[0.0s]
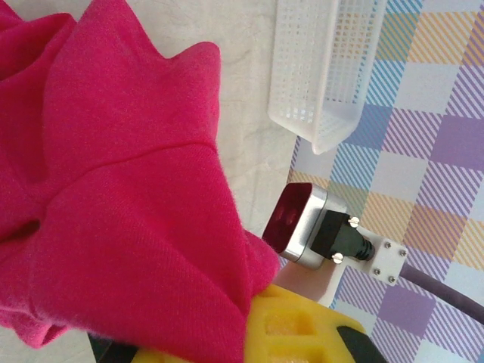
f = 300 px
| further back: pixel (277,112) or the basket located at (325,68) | pixel (277,112) |
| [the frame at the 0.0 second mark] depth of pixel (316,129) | 42 centimetres |
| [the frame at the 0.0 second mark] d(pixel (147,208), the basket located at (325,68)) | 36 centimetres |
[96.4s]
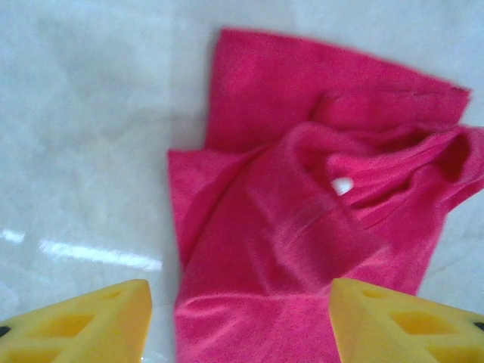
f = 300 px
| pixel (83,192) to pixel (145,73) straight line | 6 centimetres |
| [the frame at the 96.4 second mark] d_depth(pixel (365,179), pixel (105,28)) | 5 centimetres |
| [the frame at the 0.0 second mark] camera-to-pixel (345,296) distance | 68 centimetres |
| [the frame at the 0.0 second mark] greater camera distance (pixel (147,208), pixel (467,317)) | pixel (467,317) |
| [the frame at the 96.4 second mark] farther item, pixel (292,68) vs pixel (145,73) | pixel (292,68) |
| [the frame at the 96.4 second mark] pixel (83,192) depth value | 14 centimetres |
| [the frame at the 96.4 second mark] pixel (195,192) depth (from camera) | 15 centimetres |
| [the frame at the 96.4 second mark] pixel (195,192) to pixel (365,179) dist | 10 centimetres |
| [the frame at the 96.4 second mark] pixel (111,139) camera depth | 14 centimetres |
